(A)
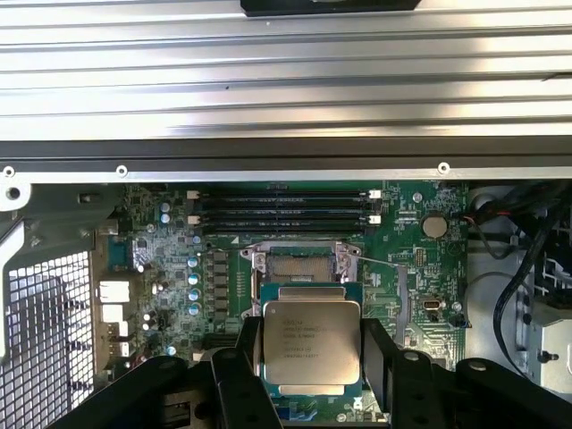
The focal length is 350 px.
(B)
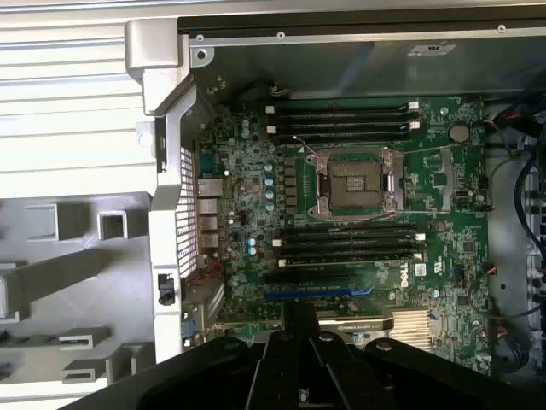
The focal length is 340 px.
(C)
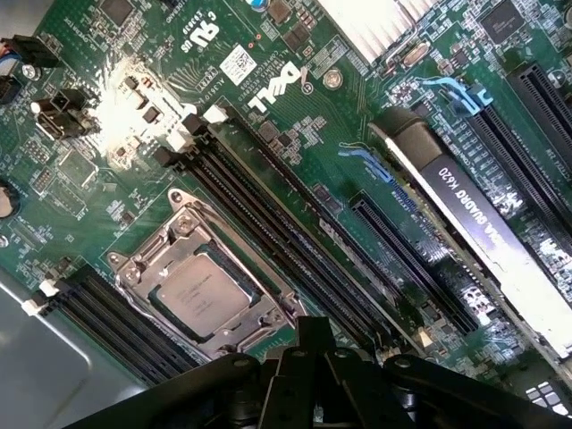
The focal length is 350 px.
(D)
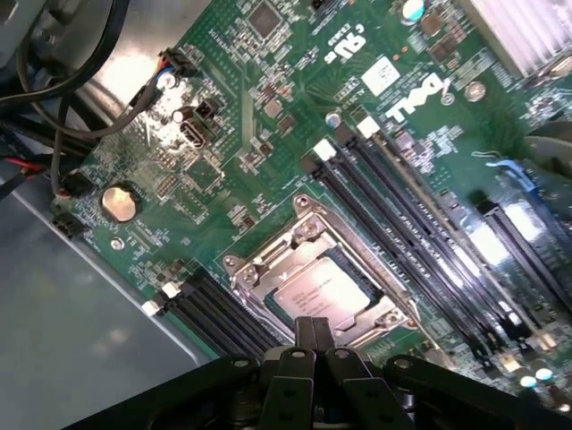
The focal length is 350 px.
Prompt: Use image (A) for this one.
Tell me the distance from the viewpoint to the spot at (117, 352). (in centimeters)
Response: 30.1

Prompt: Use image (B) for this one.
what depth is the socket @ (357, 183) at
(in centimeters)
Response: 35.7

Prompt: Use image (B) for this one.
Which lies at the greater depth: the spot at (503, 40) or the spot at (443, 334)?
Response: spot at (443, 334)

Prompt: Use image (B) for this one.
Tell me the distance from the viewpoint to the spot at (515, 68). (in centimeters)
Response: 29.5

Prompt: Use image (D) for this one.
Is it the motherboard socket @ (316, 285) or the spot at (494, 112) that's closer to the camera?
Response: spot at (494, 112)

